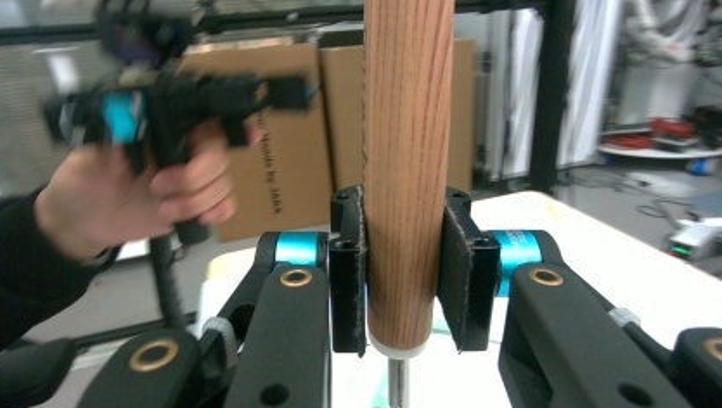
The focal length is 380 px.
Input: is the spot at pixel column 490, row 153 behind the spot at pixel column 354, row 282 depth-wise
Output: Yes.
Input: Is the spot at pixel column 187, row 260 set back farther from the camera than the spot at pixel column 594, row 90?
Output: No.
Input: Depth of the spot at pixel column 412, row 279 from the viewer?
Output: 0.3ft.
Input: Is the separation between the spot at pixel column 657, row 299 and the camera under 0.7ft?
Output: No.
